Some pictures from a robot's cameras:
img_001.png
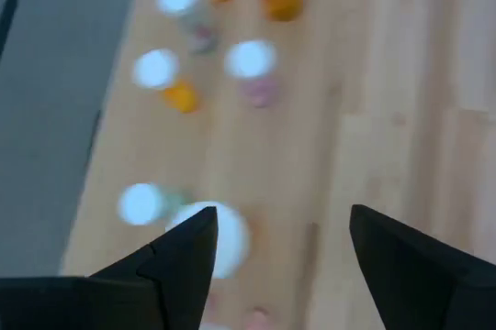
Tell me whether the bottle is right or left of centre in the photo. left
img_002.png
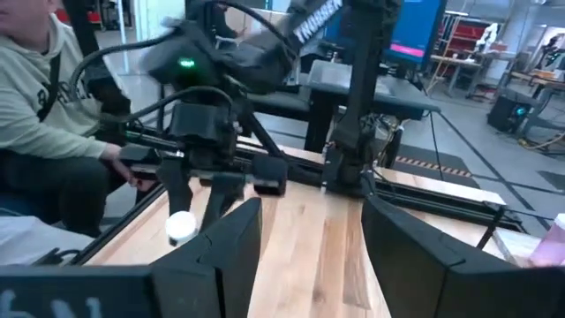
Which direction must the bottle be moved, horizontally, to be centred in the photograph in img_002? left
